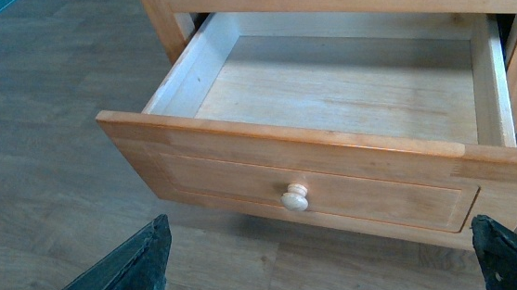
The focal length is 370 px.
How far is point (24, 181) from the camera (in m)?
0.893
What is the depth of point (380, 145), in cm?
26.6
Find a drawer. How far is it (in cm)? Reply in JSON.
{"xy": [380, 111], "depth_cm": 43.1}
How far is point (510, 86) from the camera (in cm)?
39.8
